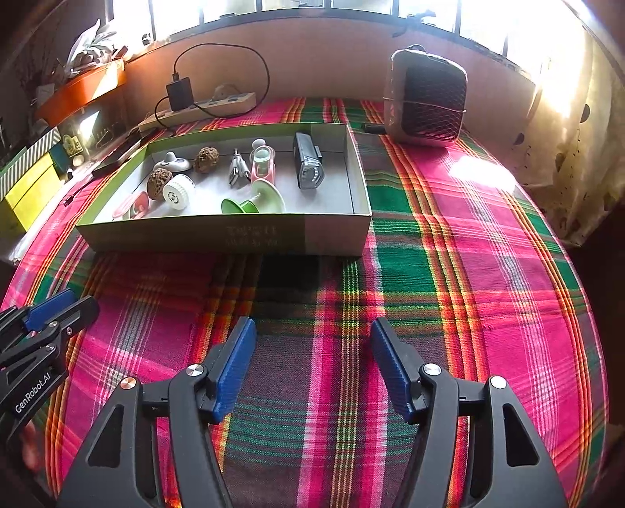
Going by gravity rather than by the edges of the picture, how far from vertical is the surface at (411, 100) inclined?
6°
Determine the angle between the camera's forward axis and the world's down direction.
40°
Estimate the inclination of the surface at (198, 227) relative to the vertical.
0°
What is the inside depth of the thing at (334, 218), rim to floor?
33 mm
